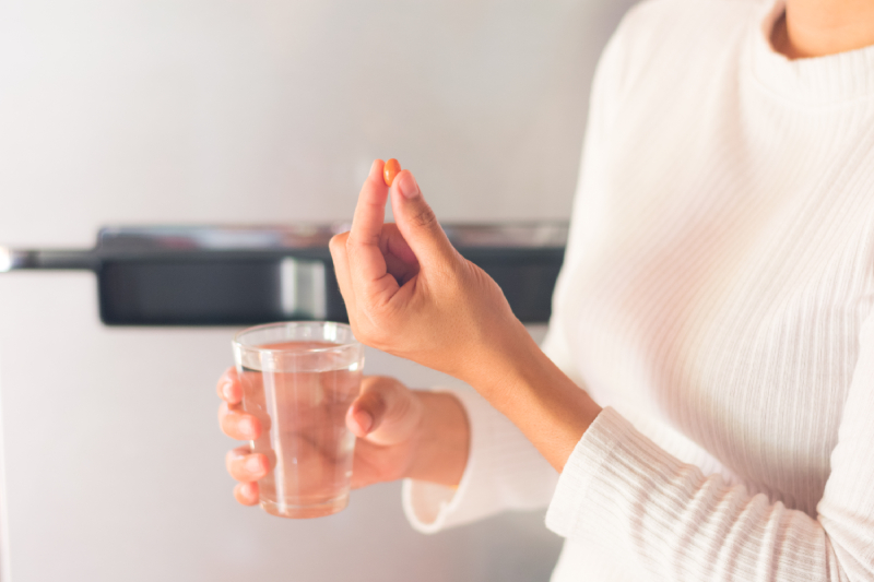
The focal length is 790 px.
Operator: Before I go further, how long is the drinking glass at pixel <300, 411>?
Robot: 11.8 cm
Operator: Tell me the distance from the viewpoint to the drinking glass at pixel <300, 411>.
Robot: 47.0 cm
